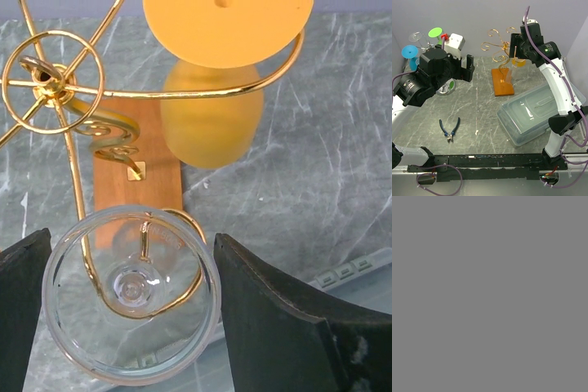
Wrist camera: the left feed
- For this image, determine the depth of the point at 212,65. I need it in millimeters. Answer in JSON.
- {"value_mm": 156}
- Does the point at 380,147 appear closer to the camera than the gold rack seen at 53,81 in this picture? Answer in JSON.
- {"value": false}
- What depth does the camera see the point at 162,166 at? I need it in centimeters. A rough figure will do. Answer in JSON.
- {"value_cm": 48}
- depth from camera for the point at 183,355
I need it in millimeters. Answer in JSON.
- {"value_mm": 141}
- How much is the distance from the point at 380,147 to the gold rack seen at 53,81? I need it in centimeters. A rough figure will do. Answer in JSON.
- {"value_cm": 47}
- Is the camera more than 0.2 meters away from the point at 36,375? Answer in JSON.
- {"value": true}
